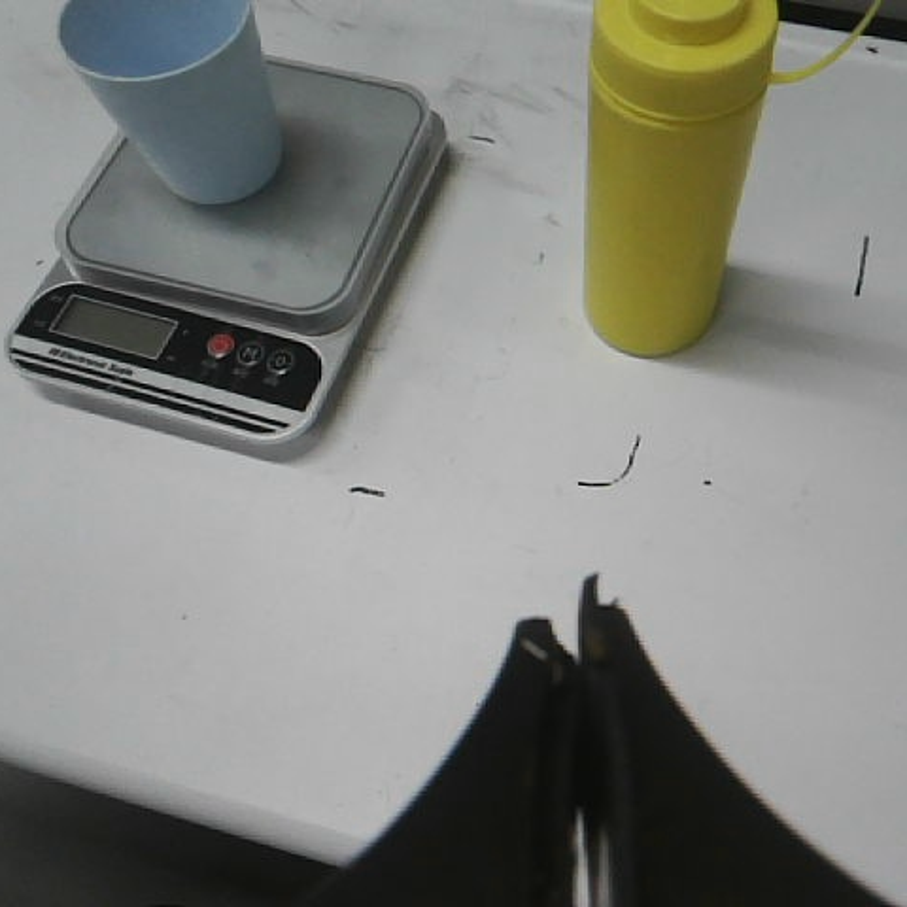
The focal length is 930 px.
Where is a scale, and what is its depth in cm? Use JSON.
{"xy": [208, 322], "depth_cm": 42.0}
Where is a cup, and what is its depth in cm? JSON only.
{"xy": [220, 142], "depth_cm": 39.4}
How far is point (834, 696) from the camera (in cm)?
36.2
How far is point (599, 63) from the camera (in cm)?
31.3
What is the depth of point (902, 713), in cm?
35.9
